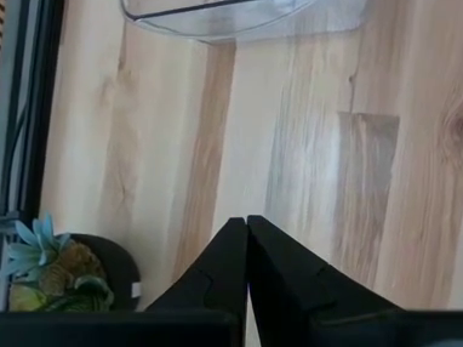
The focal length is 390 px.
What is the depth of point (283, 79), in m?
0.307
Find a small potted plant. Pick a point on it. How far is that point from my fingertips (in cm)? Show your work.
Where the fingertips would meet: pixel (243, 233), depth ≈ 11.0 cm
Small potted plant: pixel (73, 271), depth ≈ 29.3 cm
Ahead = object depth − fingertip depth = 29.3 − 11.0 = 18.3 cm
Right of the fingertips ≈ -11.1 cm
Down from the fingertips ≈ 6.0 cm
Total distance = √(ahead² + right² + down²) = √(18.3² + (-11.1)² + 6.0²) = 22.2 cm
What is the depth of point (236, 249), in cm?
8.2
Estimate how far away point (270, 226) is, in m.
0.097
